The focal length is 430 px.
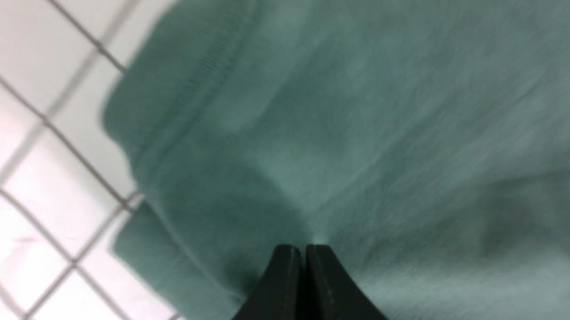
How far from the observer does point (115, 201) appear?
19.1 centimetres

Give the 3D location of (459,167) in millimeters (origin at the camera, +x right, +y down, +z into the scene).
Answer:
(63, 3, 154)

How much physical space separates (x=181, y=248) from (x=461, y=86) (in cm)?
12.9

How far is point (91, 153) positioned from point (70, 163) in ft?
0.042

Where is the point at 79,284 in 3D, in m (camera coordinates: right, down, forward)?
(-0.096, 0.058, 0.201)

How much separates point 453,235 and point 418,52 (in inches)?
2.63

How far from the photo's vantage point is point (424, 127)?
0.507 feet

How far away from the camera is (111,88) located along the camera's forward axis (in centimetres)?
18.4

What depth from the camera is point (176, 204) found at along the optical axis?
0.579 ft

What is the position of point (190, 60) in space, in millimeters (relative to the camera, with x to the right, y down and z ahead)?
(-36, -38, 166)

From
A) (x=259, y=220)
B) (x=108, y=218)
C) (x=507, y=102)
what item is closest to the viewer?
(x=507, y=102)

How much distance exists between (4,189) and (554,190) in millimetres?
235

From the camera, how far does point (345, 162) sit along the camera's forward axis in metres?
0.161

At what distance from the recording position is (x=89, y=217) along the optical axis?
0.195 m

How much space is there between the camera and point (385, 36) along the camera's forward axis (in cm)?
15.2

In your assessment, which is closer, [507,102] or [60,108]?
[507,102]

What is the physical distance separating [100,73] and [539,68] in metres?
0.170

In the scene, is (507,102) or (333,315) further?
(507,102)

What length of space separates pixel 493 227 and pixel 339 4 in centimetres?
9.7

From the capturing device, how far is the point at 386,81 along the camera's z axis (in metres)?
0.155

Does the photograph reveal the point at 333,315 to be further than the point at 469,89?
No

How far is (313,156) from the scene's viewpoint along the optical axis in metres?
0.163

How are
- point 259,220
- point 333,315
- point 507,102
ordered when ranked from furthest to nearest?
point 259,220 → point 507,102 → point 333,315
